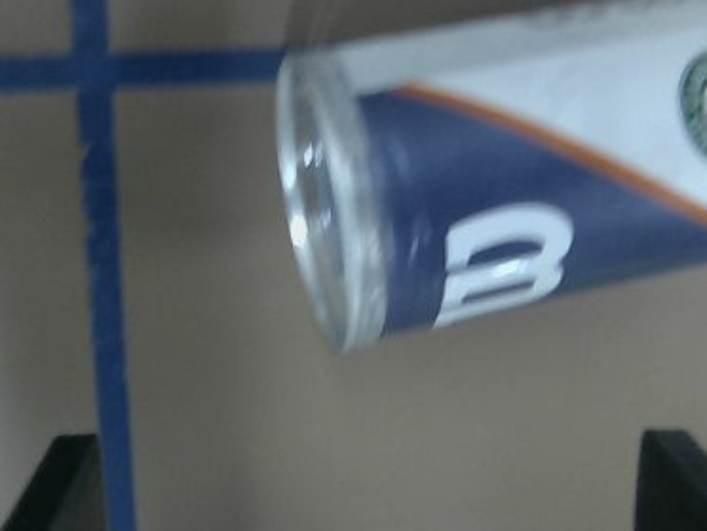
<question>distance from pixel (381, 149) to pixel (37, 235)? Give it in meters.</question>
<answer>0.113 meters.</answer>
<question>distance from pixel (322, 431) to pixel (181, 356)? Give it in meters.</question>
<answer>0.058 meters.</answer>
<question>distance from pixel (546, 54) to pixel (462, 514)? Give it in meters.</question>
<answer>0.195 meters.</answer>
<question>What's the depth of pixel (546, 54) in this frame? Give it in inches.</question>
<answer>8.2 inches.</answer>
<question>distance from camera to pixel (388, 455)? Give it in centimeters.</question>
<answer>31.9 centimeters.</answer>
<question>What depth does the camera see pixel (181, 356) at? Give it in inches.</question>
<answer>11.0 inches.</answer>
